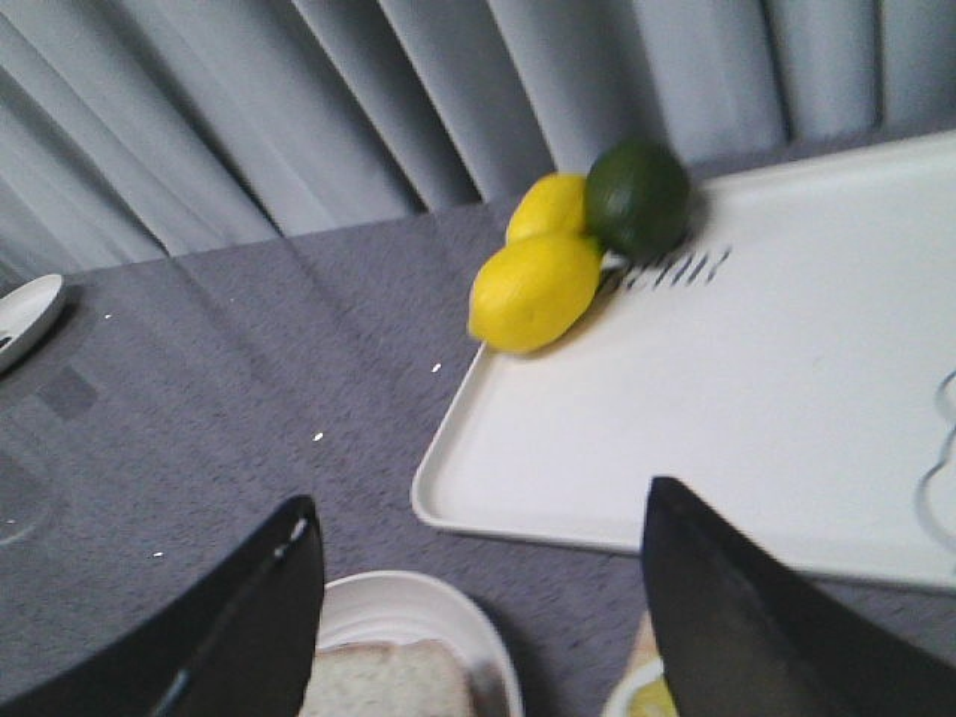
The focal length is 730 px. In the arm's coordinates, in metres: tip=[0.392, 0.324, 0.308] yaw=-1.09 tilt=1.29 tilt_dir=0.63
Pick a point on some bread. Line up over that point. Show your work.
Bread: at (363, 678)
Spot straight below the gripper: below the picture
Error right in the picture: about -0.134 m
Error up in the picture: about 0.077 m
Picture right, in the arm's axes = (cos(yaw), sin(yaw)) = (cos(-1.09), sin(-1.09)) = (0.462, -0.887)
Picture up, in the arm's axes = (-sin(yaw), cos(yaw)) = (0.887, 0.462)
Move = error right * picture right + error up * picture up = -0.134 * (0.462, -0.887) + 0.077 * (0.887, 0.462) = (0.006, 0.154) m
New position = tip + move = (0.392, 0.324) + (0.006, 0.154) = (0.398, 0.478) m
Length of the move = sqrt(0.006^2 + 0.154^2) = 0.154 m
Lined up before moving (within 0.02 m)? 0.154 >= 0.02, so no
